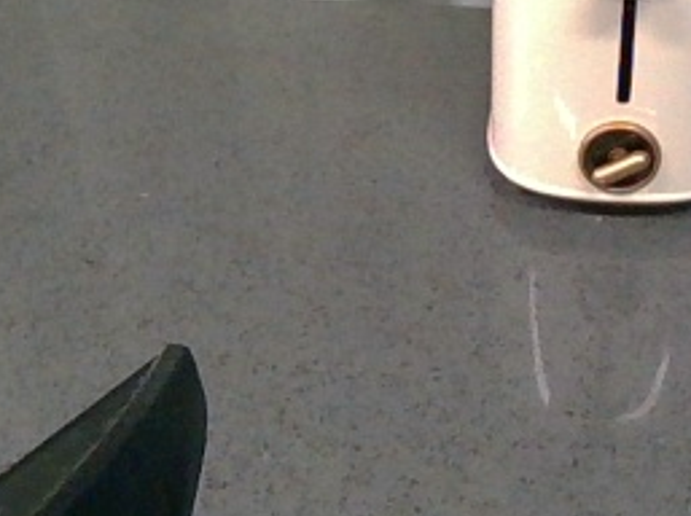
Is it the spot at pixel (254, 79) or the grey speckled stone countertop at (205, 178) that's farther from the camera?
the spot at pixel (254, 79)

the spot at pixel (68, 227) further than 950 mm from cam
no

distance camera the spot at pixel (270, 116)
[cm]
65.5 cm

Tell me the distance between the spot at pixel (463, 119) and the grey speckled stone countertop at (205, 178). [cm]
15.3 cm

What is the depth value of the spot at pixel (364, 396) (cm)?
45.2 cm

